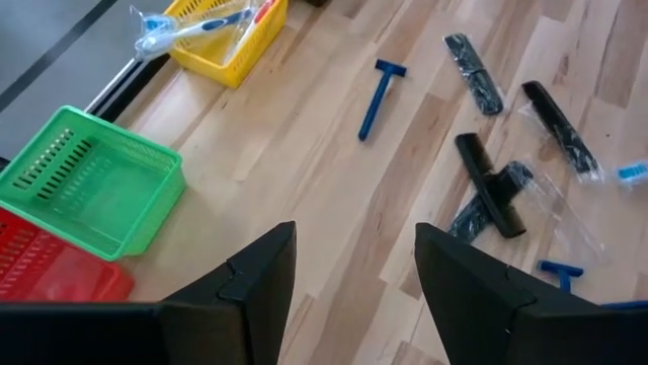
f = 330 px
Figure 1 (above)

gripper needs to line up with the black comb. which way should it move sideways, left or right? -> right
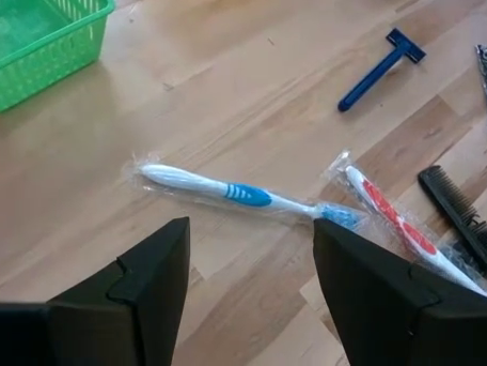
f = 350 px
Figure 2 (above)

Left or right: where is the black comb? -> right
